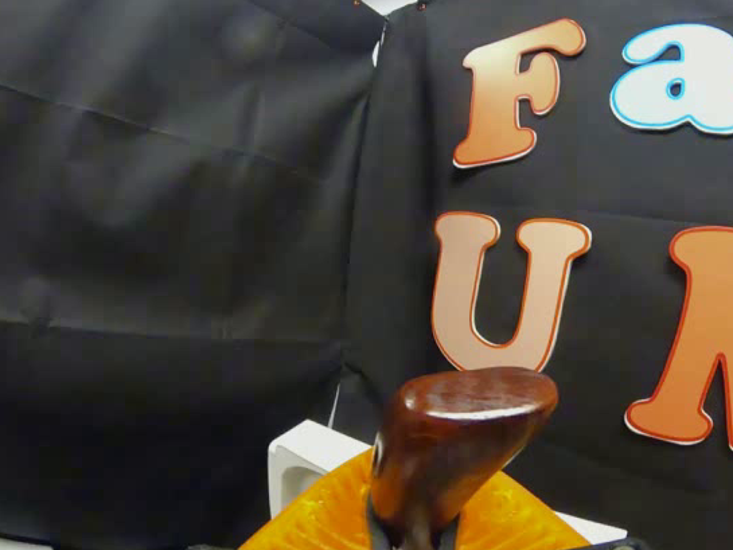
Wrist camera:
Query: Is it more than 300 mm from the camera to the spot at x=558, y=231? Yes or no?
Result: Yes.
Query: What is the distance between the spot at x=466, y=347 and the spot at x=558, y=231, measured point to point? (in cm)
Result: Straight line: 23.7 cm.
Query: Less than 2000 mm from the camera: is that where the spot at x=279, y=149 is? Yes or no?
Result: Yes.
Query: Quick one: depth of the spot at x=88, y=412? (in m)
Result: I'd estimate 0.710 m.
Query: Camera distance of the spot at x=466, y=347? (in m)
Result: Approximately 0.624 m.
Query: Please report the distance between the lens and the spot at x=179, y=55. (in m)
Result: The depth is 0.742 m.
